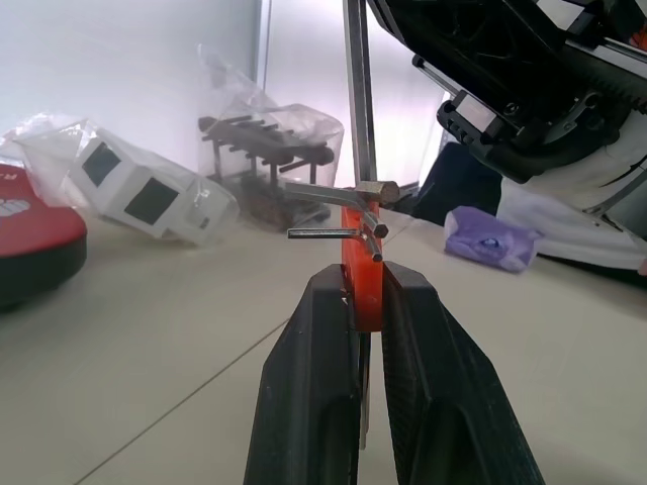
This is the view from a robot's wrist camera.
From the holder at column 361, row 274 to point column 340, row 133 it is 55.9 centimeters.
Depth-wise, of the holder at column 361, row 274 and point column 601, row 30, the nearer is the holder at column 361, row 274.
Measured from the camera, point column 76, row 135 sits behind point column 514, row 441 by 34.0 centimeters.
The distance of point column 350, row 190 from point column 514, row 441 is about 5.6 centimeters.
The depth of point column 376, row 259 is 8.4 centimeters.
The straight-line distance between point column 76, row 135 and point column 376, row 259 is 42.0 centimeters.
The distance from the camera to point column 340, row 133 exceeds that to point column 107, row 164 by 20.2 centimeters.
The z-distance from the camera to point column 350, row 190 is 8.9 centimeters.
